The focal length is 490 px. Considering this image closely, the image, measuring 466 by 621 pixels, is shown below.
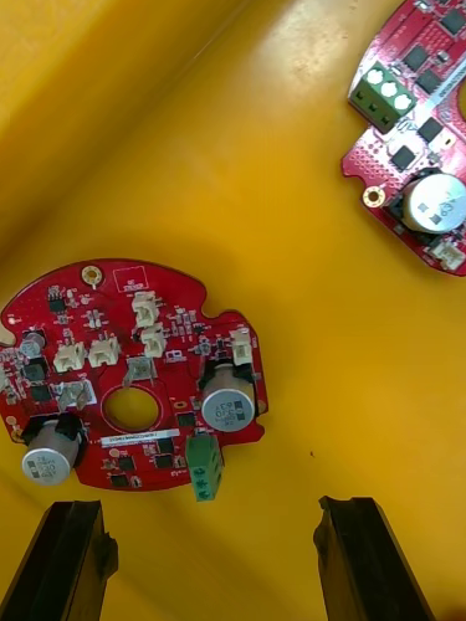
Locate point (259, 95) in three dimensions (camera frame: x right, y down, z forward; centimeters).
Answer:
(0.8, -6.5, 14.4)

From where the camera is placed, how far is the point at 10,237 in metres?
0.147

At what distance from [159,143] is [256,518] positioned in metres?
0.139

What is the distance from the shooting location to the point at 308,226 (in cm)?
15.5

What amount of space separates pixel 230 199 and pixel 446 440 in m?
0.114

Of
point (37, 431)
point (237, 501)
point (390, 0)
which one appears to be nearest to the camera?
point (390, 0)

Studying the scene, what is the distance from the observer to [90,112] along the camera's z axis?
0.114 m

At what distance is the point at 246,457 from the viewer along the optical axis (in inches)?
7.08

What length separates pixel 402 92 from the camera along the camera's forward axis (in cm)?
12.6

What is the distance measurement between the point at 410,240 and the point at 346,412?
65 mm

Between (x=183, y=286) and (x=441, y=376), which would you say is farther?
(x=441, y=376)

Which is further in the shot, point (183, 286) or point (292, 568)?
point (292, 568)

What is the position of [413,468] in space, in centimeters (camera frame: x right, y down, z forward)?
(6.5, 5.7, 18.0)

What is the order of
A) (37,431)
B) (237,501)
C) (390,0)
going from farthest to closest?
1. (237,501)
2. (37,431)
3. (390,0)

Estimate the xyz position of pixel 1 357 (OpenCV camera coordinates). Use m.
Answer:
(-0.075, 0.015, 0.157)

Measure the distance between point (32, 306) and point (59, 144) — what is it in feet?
0.181

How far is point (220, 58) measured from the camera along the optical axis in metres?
0.142

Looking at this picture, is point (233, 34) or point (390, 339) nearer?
point (233, 34)

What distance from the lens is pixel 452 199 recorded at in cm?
12.7

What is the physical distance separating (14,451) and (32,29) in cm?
15.0

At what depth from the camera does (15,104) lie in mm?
86

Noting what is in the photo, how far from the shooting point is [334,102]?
0.474ft

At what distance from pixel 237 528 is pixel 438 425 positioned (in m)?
0.083
